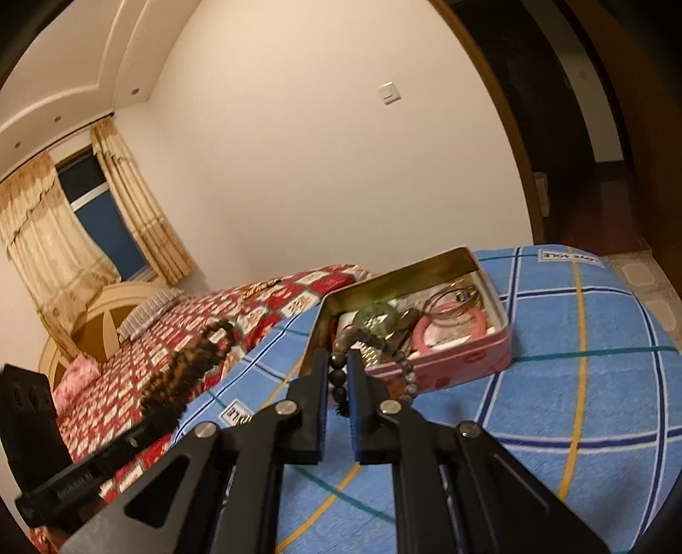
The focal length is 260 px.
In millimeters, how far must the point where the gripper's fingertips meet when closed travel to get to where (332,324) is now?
211

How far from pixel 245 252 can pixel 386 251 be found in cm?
126.3

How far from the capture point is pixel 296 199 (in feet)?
5.173

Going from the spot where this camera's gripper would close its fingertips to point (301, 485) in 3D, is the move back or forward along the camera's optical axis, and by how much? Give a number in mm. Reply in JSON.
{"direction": "forward", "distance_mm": 48}

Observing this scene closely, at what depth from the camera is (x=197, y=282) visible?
218.5 cm

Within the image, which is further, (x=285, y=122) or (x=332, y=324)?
(x=285, y=122)

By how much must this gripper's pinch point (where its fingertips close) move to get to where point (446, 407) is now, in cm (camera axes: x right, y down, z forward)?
(9.0, 5.8, 5.4)

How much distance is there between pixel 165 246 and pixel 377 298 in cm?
217.5

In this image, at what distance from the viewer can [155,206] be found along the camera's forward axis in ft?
6.046

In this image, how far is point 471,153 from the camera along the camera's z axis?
932 mm

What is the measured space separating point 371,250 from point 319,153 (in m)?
0.649

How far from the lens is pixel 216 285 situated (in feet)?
7.628

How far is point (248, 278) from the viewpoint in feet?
7.783

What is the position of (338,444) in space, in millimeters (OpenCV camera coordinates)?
(4, 137, 204)

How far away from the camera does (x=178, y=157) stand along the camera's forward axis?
187.3cm

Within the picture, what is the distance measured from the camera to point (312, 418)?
7.5 cm

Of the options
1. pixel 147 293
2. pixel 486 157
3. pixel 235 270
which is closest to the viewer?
pixel 486 157

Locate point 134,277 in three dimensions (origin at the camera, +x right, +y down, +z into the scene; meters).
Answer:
(-1.701, -0.117, 1.766)

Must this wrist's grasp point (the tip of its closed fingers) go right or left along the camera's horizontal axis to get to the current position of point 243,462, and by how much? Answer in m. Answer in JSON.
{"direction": "left", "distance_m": 0.023}

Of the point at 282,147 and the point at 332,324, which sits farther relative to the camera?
the point at 282,147

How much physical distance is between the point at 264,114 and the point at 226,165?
0.547 metres

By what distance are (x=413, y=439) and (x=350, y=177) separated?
1420 millimetres

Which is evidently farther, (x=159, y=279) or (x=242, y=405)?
(x=159, y=279)

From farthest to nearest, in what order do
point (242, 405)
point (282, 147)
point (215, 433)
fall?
point (282, 147), point (242, 405), point (215, 433)

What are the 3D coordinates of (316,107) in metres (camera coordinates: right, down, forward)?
(-0.090, -0.982, 1.148)

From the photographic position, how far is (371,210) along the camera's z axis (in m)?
1.378

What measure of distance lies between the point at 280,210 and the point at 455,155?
1.167 meters
